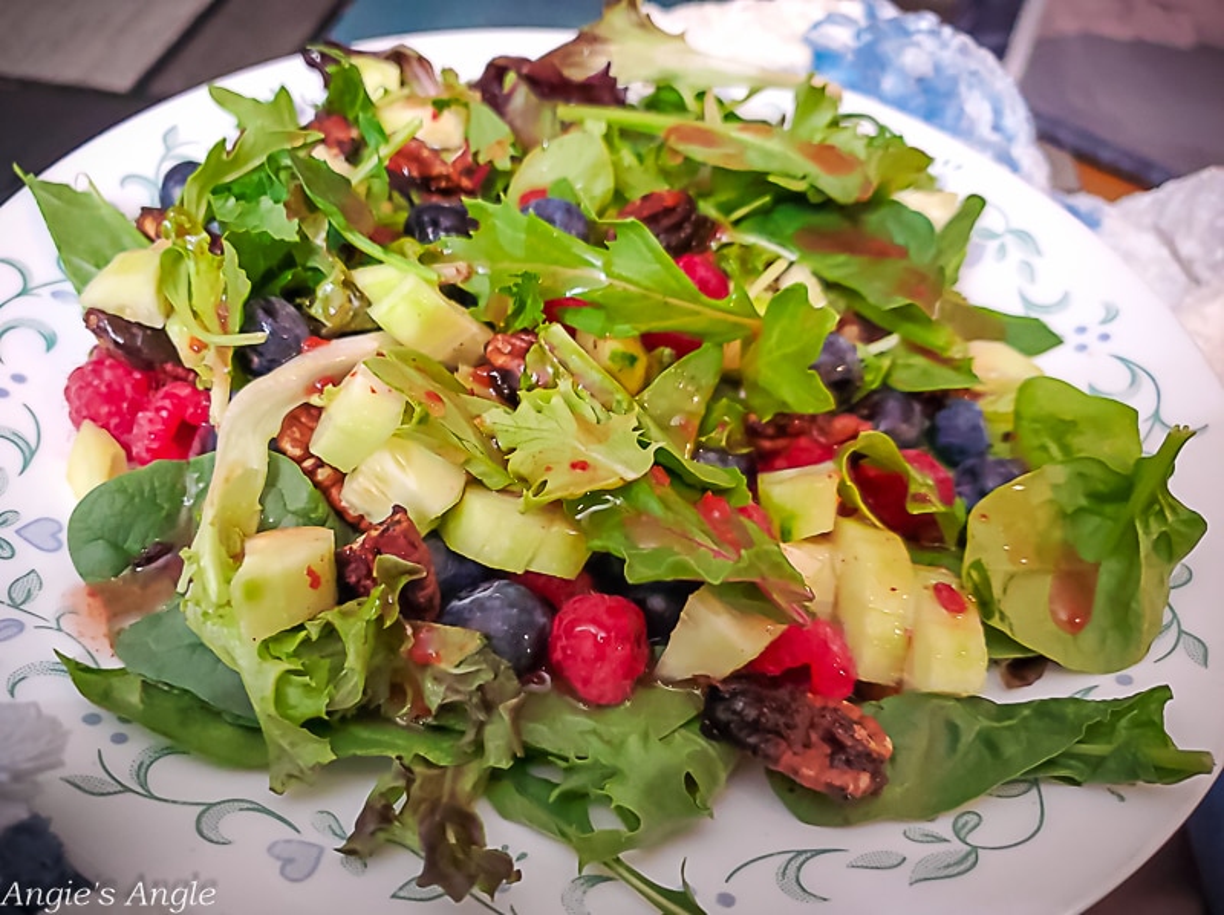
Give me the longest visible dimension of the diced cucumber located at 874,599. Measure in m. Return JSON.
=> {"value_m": 0.028}
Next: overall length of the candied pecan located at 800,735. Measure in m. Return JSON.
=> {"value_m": 0.031}
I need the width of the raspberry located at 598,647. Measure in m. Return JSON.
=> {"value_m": 0.018}
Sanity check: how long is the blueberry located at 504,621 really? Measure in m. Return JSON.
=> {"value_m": 0.017}
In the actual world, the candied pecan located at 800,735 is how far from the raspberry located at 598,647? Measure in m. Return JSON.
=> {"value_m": 0.034}
